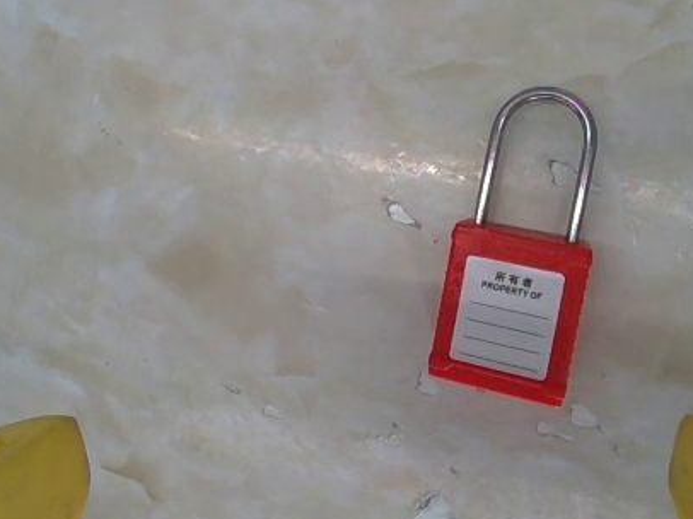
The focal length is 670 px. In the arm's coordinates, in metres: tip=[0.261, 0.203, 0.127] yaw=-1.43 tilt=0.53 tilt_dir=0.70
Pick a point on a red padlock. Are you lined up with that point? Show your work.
Red padlock: pixel (511, 314)
Spot straight below the gripper: (479, 321)
Gap right in the image ≈ 0.008 m
Gap up in the image ≈ 0.002 m
Image right, in the arm's axes = (cos(yaw), sin(yaw)) = (cos(-1.43), sin(-1.43)) = (0.140, -0.990)
Image up, in the arm's axes = (-sin(yaw), cos(yaw)) = (0.990, 0.140)
Move = gap right × image right + gap up × image up = 0.008 × (0.140, -0.990) + 0.002 × (0.990, 0.140) = (0.003, -0.008) m
Target = tip + move = (0.261, 0.203) + (0.003, -0.008) = (0.264, 0.195) m
Distance to move = √(0.003² + (-0.008)²) = 0.009 m
Lined up (within 0.02 m)? 0.009 < 0.02, so yes
